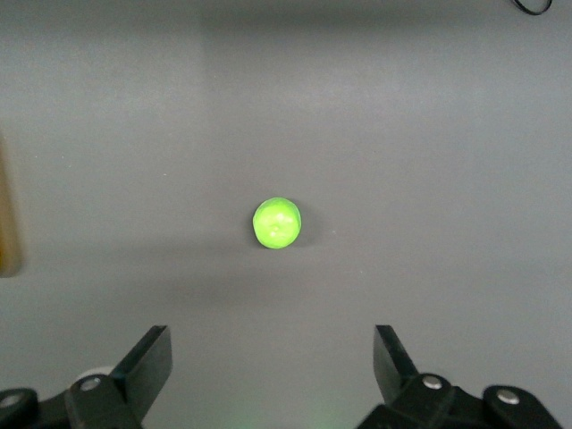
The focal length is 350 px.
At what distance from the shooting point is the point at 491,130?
54.8 cm

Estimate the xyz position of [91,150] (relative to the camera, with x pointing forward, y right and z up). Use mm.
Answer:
(553, -317, 105)

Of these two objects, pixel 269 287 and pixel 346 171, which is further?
pixel 269 287

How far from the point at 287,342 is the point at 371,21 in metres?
0.55

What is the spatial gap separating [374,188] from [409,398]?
49.1cm

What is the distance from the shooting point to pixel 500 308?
2.017ft

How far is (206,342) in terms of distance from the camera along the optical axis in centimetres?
62.8

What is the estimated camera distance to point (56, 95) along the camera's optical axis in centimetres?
53.4

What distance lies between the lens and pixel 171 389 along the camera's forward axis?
649 mm

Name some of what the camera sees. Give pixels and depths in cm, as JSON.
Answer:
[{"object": "tray", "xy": [8, 214], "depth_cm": 57.6}, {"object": "apple", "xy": [278, 222], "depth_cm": 51.3}]

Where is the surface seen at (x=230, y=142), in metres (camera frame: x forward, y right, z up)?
(0.551, -0.093, 0.117)

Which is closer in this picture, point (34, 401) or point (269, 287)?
point (34, 401)

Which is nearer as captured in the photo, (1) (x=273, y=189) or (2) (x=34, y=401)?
(2) (x=34, y=401)

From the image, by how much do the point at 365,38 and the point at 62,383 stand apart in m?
0.81

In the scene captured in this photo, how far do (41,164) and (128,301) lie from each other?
0.27 metres

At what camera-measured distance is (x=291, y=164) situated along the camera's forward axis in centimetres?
55.8

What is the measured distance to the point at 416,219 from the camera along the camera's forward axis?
57.9 cm

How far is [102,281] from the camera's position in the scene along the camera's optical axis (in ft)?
1.98
